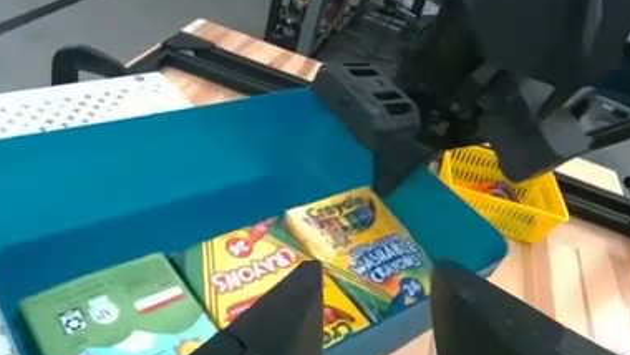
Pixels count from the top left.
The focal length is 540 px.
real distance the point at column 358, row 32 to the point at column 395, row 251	253.1 centimeters.
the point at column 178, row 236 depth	34.0 centimeters.
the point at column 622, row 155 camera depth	268.7 centimeters.
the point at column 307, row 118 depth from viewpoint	39.6 centimeters.
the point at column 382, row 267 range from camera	32.3 centimeters.
